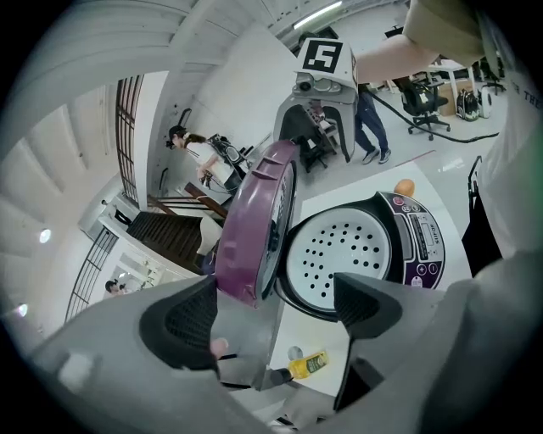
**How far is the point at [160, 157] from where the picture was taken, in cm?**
256.8 centimetres from the camera.

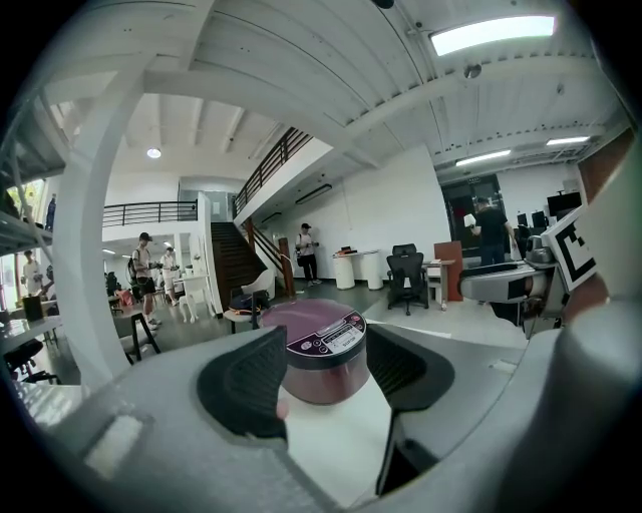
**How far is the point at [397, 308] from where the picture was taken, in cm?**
233.7 centimetres from the camera.

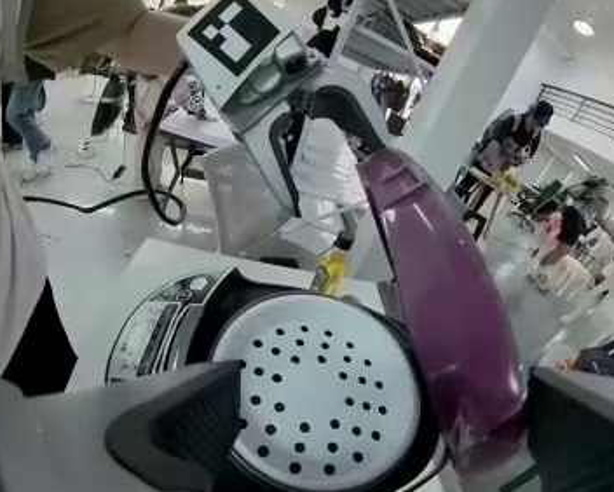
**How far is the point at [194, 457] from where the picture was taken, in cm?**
5.4 centimetres from the camera.

